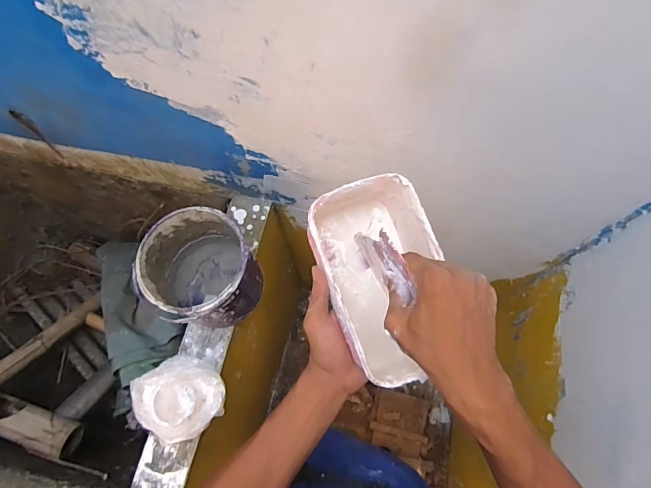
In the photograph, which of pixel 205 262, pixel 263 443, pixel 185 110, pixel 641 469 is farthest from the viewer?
pixel 205 262

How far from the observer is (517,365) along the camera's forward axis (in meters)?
1.00

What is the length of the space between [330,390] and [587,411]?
1.614ft

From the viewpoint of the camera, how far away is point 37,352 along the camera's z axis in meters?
1.09

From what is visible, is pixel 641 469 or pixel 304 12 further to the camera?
pixel 641 469

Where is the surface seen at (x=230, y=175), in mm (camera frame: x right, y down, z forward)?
(-199, -144, 862)

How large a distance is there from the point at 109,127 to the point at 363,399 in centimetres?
119.1

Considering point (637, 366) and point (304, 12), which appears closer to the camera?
point (304, 12)

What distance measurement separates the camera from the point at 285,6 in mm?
440

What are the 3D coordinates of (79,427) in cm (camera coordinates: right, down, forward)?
(-54.9, 40.9, 91.3)

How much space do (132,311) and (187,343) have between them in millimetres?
380

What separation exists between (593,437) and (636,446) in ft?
0.33

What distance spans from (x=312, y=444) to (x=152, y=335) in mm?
851

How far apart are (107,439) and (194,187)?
2.416 ft

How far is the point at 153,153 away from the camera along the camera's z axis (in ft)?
2.86

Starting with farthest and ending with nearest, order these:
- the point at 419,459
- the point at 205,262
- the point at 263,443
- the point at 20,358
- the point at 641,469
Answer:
the point at 419,459 → the point at 20,358 → the point at 205,262 → the point at 641,469 → the point at 263,443

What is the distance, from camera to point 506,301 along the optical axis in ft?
3.58

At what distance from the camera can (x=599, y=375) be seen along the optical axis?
64.6 centimetres

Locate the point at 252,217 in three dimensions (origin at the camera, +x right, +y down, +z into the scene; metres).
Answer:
(-0.165, -0.060, 0.926)

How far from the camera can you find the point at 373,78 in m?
0.50

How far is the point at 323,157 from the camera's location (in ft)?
2.26

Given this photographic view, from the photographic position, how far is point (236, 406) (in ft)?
3.14

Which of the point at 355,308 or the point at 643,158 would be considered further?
the point at 643,158
